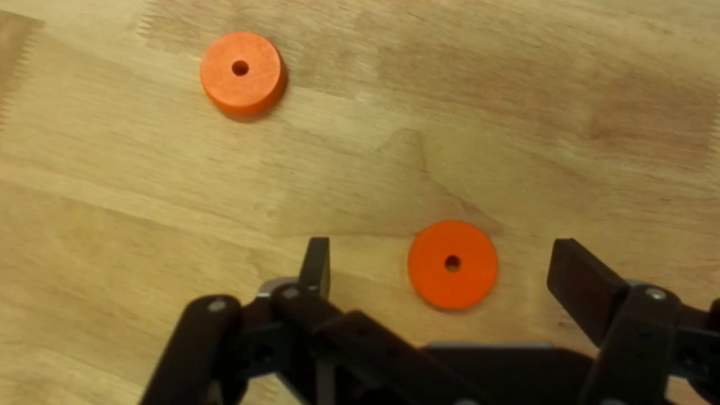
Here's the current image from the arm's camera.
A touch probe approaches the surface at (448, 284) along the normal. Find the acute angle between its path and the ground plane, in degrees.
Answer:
86
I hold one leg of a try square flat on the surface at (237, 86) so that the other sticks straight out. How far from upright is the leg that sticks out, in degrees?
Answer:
2
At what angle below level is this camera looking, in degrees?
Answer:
83
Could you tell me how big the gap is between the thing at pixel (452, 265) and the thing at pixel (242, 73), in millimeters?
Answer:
86
